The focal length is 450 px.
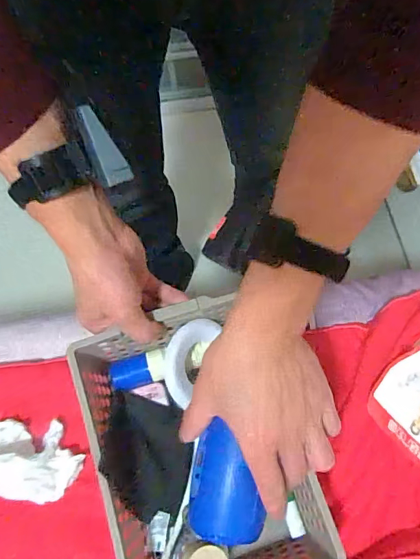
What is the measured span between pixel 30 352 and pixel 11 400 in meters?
0.060

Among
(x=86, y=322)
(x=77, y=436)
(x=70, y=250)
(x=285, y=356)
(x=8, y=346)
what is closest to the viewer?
(x=285, y=356)

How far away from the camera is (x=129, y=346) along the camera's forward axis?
1.557 ft

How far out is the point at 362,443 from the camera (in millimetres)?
478

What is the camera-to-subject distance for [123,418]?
1.561 ft

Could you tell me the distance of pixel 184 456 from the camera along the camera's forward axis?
456mm

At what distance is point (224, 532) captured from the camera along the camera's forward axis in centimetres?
39.9

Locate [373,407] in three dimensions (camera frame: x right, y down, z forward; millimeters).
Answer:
(169, 133, 452)

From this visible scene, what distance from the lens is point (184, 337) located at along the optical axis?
457 millimetres

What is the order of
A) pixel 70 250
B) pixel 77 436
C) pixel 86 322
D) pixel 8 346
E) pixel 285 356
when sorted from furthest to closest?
pixel 8 346 > pixel 77 436 > pixel 86 322 > pixel 70 250 > pixel 285 356

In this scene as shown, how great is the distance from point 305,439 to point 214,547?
0.133 m

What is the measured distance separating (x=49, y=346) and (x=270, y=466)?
318 mm

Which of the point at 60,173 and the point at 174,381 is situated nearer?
the point at 60,173

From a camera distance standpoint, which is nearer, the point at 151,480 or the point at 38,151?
the point at 38,151

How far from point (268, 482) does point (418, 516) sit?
0.681ft

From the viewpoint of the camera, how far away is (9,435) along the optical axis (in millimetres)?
464

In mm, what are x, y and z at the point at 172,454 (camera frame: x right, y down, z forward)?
(-38, 181, 461)

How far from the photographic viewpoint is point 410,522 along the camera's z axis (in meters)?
0.444

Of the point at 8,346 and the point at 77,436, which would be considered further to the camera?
the point at 8,346

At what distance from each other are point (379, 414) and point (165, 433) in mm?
224

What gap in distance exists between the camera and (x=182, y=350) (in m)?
0.456

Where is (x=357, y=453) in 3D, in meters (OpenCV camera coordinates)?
(0.160, 0.189, 0.474)

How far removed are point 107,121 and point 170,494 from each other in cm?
35.2
